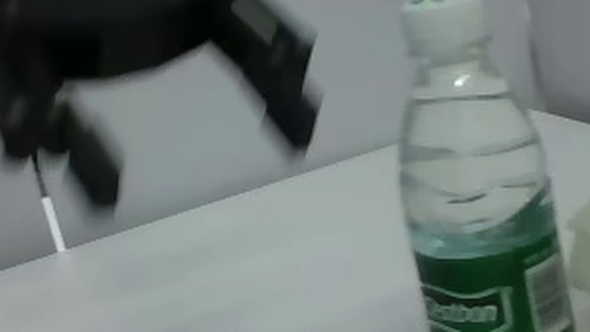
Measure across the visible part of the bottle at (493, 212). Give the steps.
Real size: about 5.6 cm
Opposite edges: (409, 229), (551, 201)
Size in the image = sqrt((551 - 409)^2 + (229 - 201)^2) = 145 px
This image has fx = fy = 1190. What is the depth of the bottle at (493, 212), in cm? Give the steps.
Distance = focal length * real size / size in the image = 1190 * 5.6 / 145 = 46.0 cm
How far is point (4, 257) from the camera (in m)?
0.88
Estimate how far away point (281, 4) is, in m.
0.90
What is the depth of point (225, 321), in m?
0.67
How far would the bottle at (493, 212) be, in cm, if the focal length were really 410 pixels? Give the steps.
Distance = focal length * real size / size in the image = 410 * 5.6 / 145 = 15.8 cm
